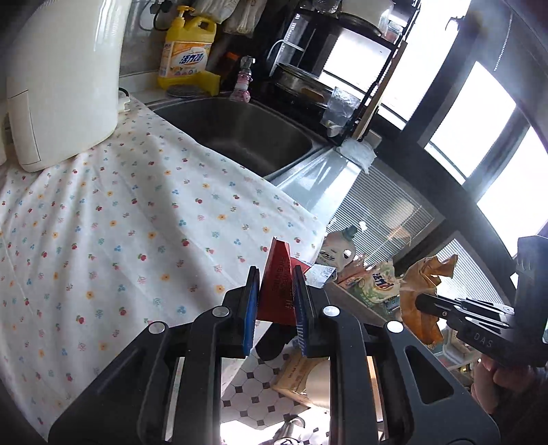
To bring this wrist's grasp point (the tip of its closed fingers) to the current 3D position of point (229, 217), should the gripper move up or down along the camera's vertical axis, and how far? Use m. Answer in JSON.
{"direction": "up", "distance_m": 0.036}

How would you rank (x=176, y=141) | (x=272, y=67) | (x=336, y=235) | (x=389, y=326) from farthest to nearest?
(x=336, y=235), (x=272, y=67), (x=176, y=141), (x=389, y=326)

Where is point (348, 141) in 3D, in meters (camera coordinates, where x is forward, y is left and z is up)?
(0.559, -0.219, 0.227)

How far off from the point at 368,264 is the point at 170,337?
3.320ft

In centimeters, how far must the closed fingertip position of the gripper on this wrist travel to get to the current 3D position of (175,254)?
10.1

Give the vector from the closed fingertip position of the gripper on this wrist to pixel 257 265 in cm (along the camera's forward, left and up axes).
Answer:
(7.1, 1.5, -1.1)

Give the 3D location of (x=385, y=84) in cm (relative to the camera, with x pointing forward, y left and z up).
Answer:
(35.1, -25.1, 30.3)

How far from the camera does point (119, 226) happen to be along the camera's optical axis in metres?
0.17

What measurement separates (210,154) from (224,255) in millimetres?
149

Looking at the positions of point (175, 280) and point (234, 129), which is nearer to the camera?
point (175, 280)

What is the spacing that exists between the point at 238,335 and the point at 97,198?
0.765 feet

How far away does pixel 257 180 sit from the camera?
276mm

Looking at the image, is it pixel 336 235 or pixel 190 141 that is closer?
pixel 190 141

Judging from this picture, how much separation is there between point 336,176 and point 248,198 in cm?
22.0

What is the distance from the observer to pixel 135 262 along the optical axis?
160 millimetres

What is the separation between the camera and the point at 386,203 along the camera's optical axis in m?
0.75

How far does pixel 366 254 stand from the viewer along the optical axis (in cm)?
91.4

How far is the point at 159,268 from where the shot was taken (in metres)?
0.17

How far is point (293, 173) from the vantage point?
34.0cm

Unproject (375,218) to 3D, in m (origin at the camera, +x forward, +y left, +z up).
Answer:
(0.805, -0.423, 0.001)

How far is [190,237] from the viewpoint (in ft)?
0.61

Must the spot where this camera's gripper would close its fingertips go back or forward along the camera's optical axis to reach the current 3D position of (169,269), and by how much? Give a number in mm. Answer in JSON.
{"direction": "forward", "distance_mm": 37}

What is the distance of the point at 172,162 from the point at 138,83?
39.0 cm

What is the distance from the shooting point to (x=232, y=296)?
92mm

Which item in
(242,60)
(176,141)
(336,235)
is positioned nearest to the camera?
(176,141)

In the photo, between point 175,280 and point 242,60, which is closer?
point 175,280

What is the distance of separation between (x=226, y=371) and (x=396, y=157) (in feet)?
2.47
